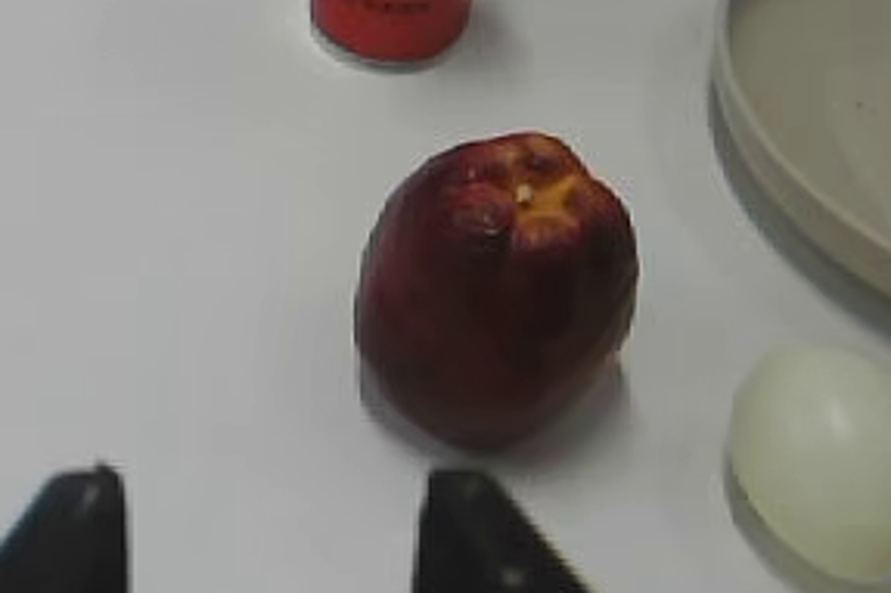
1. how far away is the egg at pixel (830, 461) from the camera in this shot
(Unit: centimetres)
33.5
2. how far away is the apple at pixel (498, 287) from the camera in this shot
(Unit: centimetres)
33.6
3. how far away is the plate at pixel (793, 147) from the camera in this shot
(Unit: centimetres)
44.2
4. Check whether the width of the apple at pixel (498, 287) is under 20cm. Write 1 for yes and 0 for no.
1
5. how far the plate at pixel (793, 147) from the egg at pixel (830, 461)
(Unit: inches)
5.2
